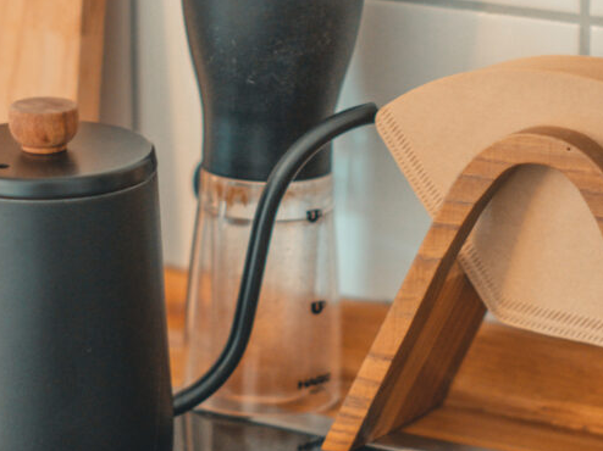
> Checking: how far is the kettle lid at <43, 156> from my camera right now? Answer in m. Just the number.
0.756
> Distance between the hand coffee grinder at <245, 132> and the gooseneck spout at <261, 249> please
Answer in m. Just the number.
0.052
